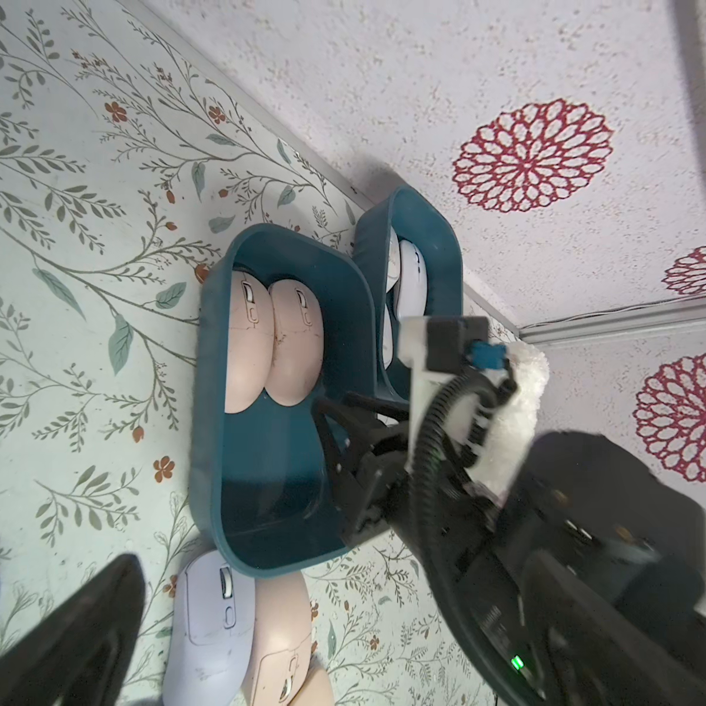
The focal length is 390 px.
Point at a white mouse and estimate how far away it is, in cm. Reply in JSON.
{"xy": [215, 594], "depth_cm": 28.2}
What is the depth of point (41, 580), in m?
0.23
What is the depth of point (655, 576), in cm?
13.6
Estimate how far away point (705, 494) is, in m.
0.63
